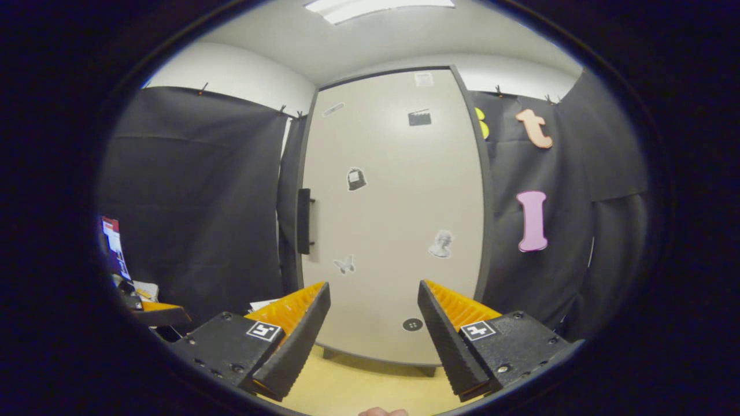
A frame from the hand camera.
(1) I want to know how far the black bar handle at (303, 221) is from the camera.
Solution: 35.9 centimeters
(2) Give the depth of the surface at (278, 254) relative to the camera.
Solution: 107.0 centimeters
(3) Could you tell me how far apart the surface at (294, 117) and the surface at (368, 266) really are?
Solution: 139.3 centimeters
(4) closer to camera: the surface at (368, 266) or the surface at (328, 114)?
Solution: The surface at (368, 266)
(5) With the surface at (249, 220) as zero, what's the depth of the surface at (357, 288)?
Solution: -55.9 centimeters
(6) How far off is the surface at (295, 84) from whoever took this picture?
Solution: 135.6 centimeters
